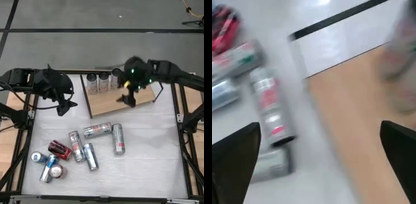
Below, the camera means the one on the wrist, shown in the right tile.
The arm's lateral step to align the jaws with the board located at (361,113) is 9.4 centimetres right.
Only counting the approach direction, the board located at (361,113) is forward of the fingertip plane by 20.9 centimetres.
